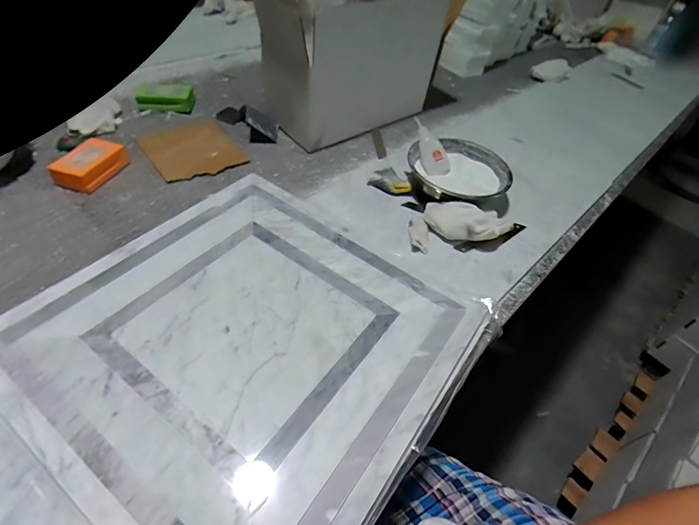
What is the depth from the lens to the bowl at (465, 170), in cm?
62.7
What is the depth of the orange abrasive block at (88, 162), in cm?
57.6
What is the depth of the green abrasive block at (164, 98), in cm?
74.4
